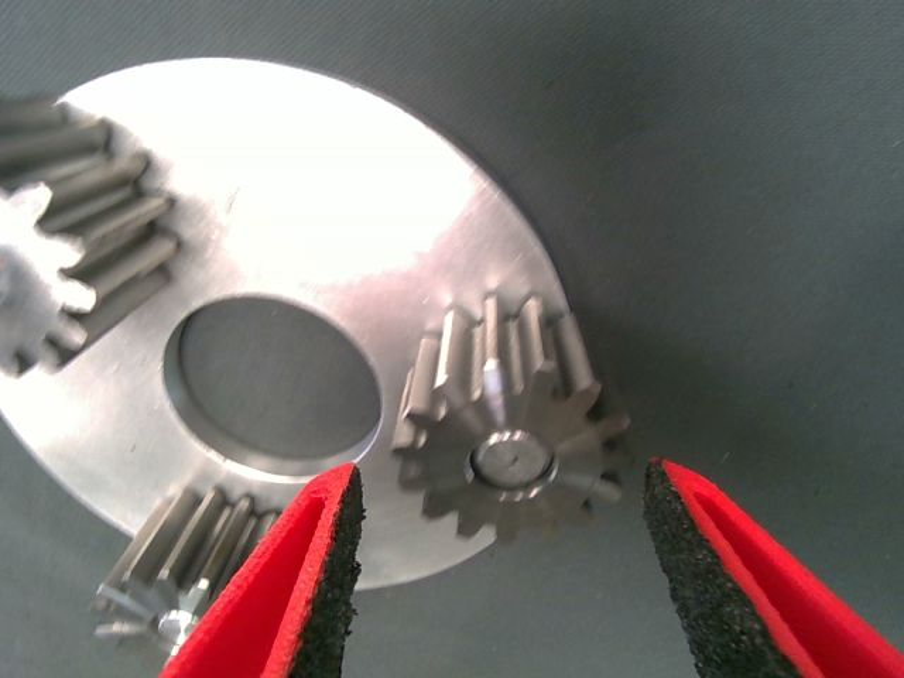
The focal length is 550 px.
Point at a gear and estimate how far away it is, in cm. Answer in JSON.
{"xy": [500, 434], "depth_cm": 9.2}
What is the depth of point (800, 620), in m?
0.063
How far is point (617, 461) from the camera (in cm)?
9.4
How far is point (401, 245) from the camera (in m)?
0.104
